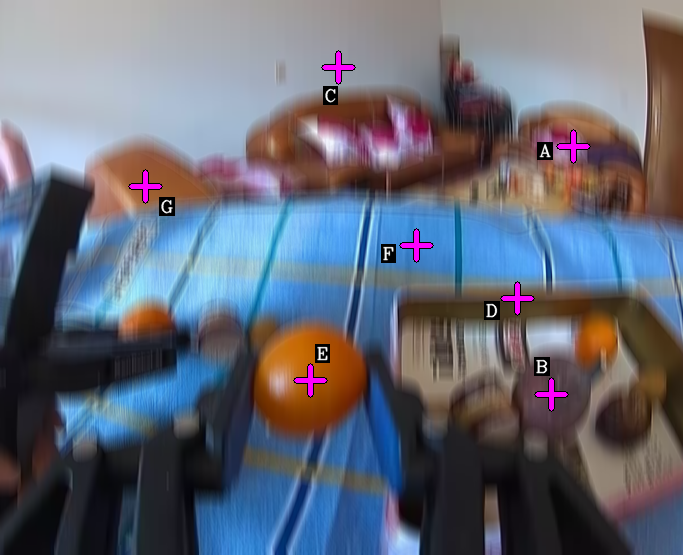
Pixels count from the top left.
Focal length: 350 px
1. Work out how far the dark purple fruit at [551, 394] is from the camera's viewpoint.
~141 mm
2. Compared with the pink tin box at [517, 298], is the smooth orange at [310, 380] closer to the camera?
yes
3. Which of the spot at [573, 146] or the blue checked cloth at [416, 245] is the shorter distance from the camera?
the blue checked cloth at [416, 245]
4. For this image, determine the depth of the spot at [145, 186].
~922 mm
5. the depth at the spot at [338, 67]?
~2655 mm
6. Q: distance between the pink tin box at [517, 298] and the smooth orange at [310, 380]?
~173 mm
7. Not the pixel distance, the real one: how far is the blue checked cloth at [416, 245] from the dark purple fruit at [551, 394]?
~167 mm
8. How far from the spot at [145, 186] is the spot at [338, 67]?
~2413 mm
